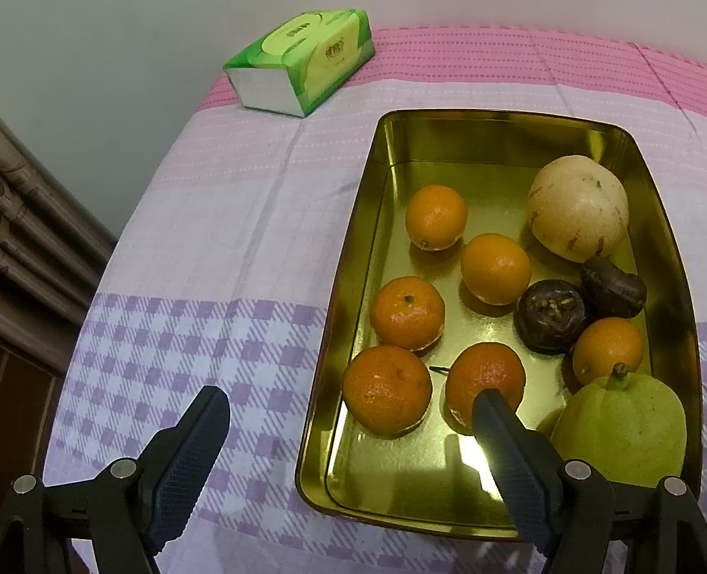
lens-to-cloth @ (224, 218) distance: 0.284 m
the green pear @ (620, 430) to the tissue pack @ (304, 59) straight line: 0.347 m
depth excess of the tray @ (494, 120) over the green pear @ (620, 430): 0.115 m
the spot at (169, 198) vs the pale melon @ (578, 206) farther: the spot at (169, 198)
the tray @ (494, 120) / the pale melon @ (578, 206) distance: 0.085 m
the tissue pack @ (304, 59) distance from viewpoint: 0.292 m
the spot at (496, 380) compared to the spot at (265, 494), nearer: the spot at (496, 380)
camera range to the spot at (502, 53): 0.336 m
